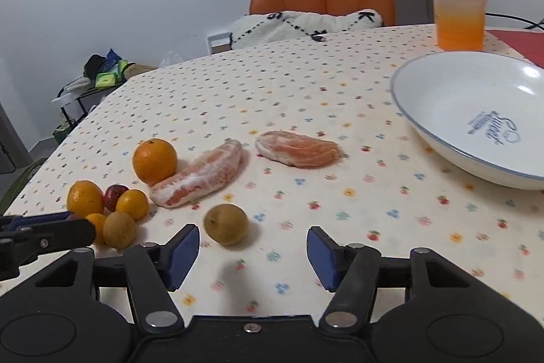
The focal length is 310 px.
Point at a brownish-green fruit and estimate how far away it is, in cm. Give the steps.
Location: (226, 222)
Opposite edges: (206, 214), (246, 233)
Apparent span = sqrt((246 - 206)**2 + (233 - 214)**2) = 44 px
Actual span ~ 2.7 cm
Distance from the camera = focal length * actual span / apparent span = 310 * 2.7 / 44 = 19.0 cm
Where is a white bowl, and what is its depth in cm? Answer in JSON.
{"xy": [495, 115], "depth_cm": 21.3}
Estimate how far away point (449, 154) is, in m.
0.165
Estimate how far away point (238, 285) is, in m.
0.165
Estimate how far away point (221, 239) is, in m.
0.181
